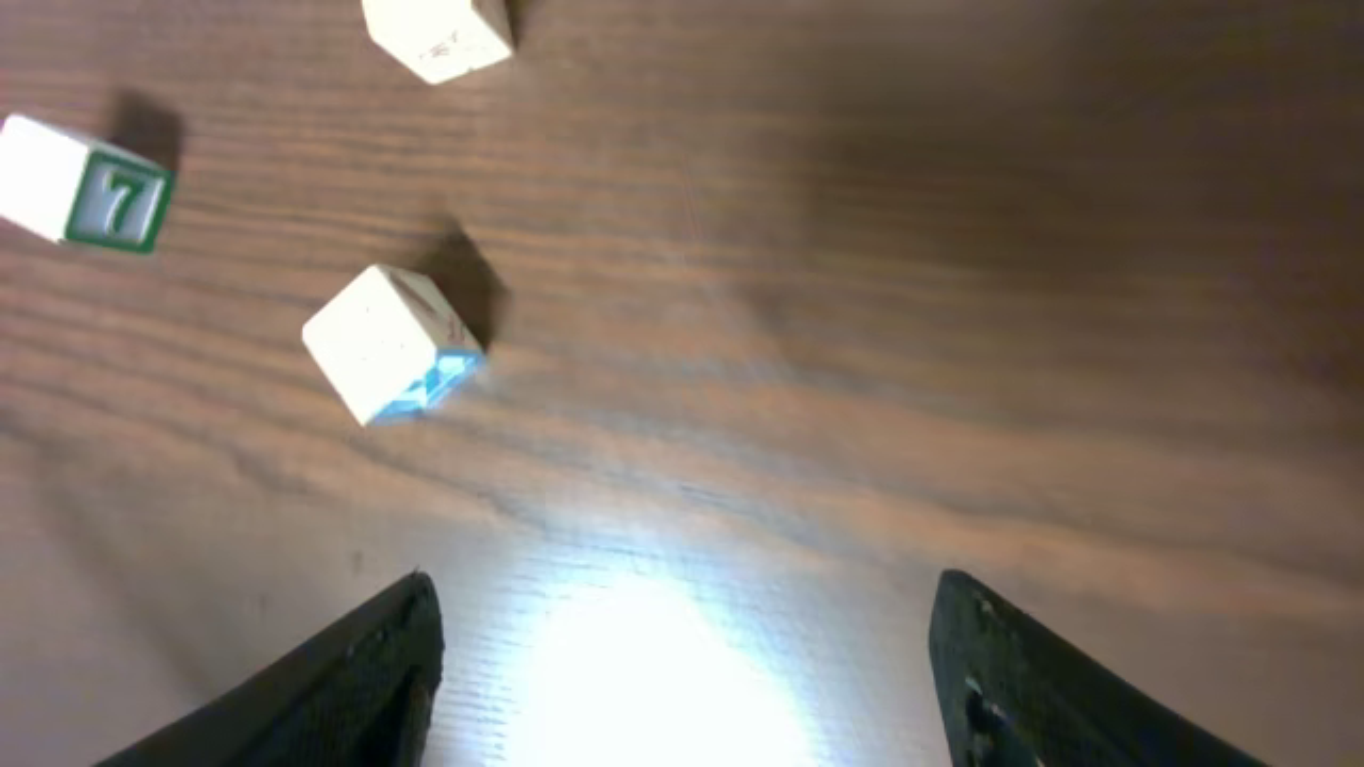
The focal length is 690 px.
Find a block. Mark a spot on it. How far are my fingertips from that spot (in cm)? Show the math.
Where the fingertips would meet: at (674, 634), depth ≈ 9.5 cm
Block: at (82, 190), depth ≈ 20.5 cm
Forward = object depth - fingertip depth = 20.5 - 9.5 = 11.0 cm
Right of the fingertips ≈ -17.7 cm
Down from the fingertips ≈ -9.2 cm
Total distance = √(forward² + right² + down²) = √(11.0² + (-17.7)² + (-9.2)²) = 22.8 cm
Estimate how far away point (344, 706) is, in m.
0.069
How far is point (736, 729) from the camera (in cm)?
20.0
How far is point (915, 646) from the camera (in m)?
0.190
